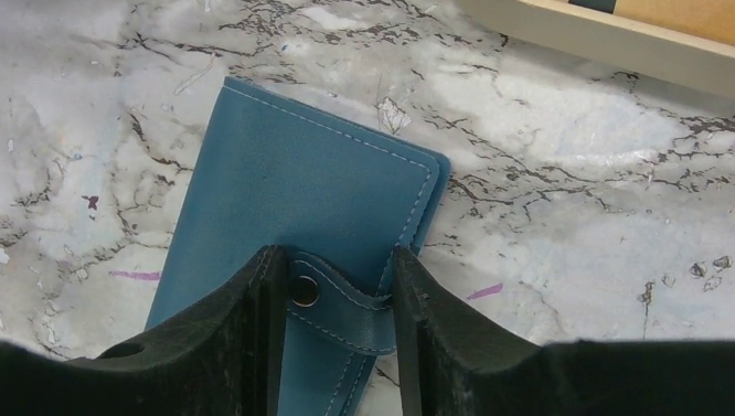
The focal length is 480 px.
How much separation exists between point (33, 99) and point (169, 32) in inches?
2.33

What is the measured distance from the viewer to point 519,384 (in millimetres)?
42

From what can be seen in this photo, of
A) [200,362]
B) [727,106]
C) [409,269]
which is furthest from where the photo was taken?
[727,106]

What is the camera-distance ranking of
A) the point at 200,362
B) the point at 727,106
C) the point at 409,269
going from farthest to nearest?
the point at 727,106 → the point at 409,269 → the point at 200,362

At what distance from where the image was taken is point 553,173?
15.2 centimetres

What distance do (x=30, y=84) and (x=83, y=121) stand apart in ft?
0.082

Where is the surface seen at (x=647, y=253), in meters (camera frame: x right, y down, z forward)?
(0.088, 0.014, 0.152)

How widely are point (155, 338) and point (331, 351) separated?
0.279 feet

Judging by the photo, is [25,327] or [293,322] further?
[25,327]

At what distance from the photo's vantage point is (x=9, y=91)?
171mm

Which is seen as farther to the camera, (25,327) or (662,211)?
(25,327)

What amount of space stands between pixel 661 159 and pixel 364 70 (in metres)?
0.096

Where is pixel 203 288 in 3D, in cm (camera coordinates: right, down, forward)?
(-5.6, 2.7, 16.2)

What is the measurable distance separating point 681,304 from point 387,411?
10.2 centimetres

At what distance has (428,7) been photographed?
15.0cm

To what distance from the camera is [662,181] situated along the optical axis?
14.9cm

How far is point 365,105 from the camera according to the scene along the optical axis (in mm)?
156

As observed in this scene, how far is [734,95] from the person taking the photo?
12.7 cm

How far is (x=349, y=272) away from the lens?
0.504 feet

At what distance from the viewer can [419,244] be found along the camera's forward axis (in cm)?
15.5

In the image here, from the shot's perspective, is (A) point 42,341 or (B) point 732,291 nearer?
(B) point 732,291

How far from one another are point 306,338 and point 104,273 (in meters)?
0.083

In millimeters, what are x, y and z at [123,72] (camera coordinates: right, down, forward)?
(-86, -48, 165)
